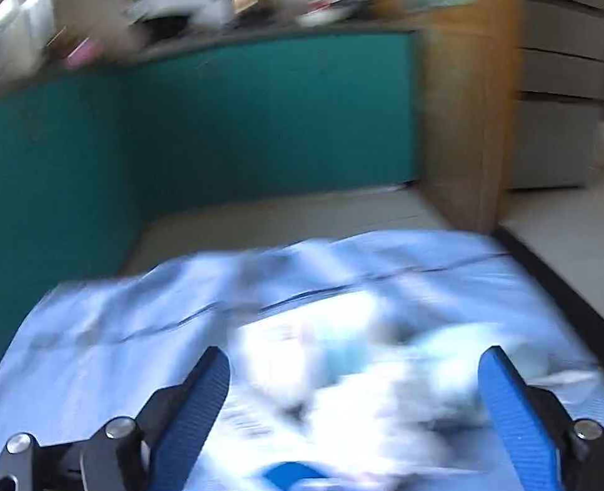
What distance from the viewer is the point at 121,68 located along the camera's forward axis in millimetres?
1405

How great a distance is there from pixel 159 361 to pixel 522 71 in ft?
5.828

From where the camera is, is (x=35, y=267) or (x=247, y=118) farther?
(x=247, y=118)

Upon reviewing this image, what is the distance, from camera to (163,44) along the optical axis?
1505 mm

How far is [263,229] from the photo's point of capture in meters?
1.591

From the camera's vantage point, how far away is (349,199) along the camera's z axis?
1750 millimetres

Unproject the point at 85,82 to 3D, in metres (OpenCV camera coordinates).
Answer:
(-0.796, -0.577, 1.138)

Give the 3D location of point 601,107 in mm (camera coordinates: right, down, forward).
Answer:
(1536, -745, 1463)

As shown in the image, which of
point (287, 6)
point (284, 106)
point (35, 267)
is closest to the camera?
point (35, 267)

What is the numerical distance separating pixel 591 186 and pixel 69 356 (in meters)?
2.401

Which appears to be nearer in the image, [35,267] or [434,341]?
[434,341]

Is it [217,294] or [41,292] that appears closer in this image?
[217,294]

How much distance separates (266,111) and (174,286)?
4.444ft

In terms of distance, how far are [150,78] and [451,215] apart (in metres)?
1.393

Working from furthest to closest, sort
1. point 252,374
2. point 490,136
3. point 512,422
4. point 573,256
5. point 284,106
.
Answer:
point 284,106 > point 573,256 > point 490,136 > point 252,374 > point 512,422

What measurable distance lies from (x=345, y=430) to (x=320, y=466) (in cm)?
2.4

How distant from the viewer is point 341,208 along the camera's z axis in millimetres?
1685

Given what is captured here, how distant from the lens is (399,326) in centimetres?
28.9

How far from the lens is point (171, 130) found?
5.138ft

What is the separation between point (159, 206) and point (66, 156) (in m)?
0.711

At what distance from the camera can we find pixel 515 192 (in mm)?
1712

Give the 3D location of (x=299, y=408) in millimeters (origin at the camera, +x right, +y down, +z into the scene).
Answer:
(-3, 95, 212)

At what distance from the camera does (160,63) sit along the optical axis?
1.423 m
